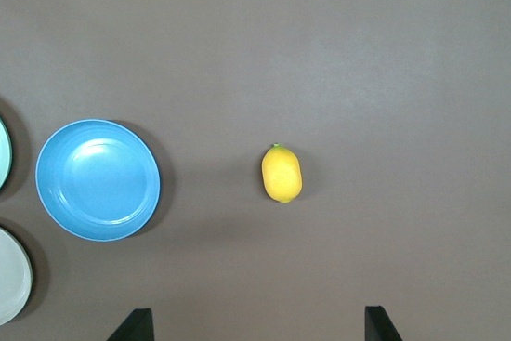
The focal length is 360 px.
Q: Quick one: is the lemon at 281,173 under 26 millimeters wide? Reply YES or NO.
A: NO.
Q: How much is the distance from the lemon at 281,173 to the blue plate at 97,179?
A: 311 millimeters.
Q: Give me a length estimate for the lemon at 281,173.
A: 88 millimeters.
